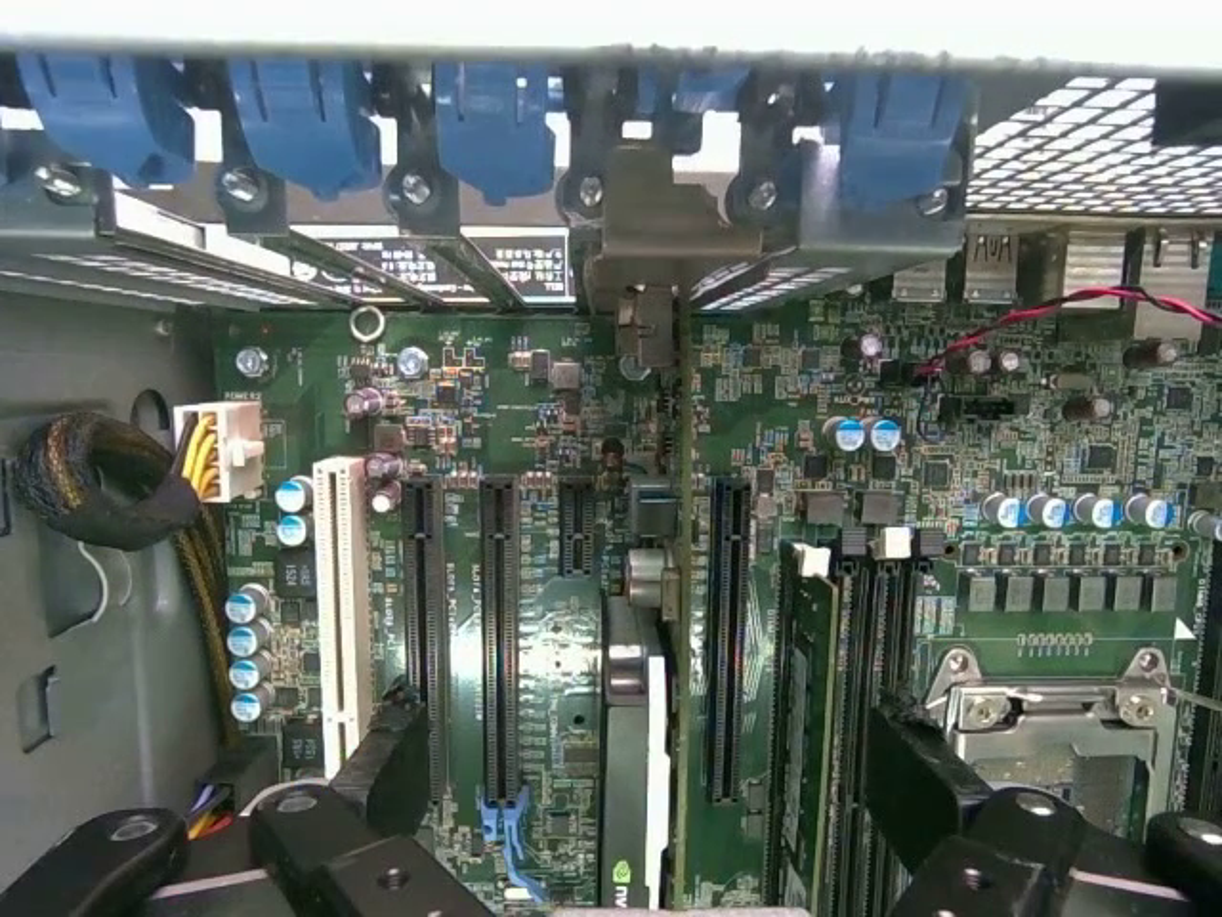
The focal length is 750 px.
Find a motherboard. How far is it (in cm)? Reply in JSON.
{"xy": [969, 535], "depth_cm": 20.7}
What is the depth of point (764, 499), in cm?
20.4
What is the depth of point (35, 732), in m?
0.144
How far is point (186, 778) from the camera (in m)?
0.192
